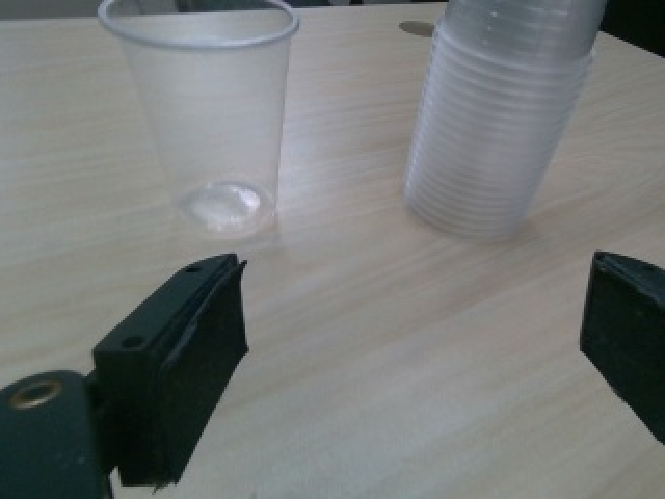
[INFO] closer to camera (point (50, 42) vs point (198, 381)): Point (198, 381)
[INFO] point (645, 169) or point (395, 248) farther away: Point (645, 169)
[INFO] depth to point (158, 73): 6.7 inches
